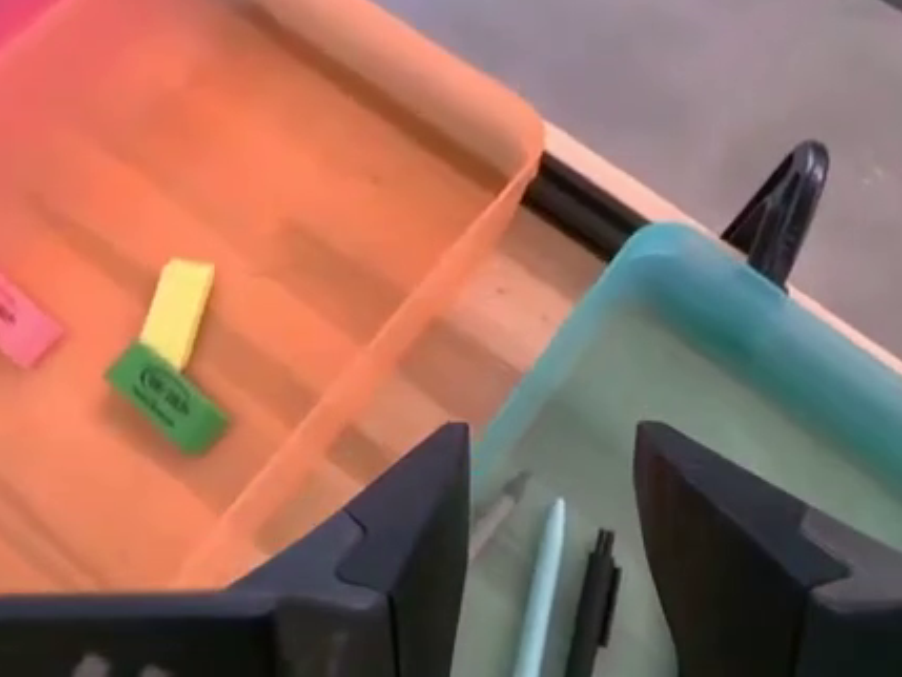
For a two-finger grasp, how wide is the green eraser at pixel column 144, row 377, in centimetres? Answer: 2.0 centimetres
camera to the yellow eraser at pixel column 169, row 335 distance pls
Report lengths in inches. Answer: 11.1 inches
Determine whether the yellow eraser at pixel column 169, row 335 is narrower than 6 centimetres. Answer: yep
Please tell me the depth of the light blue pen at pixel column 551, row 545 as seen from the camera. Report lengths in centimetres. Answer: 27.0 centimetres
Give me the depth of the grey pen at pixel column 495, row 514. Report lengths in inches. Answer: 10.8 inches
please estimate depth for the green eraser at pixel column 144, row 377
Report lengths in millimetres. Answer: 269 millimetres
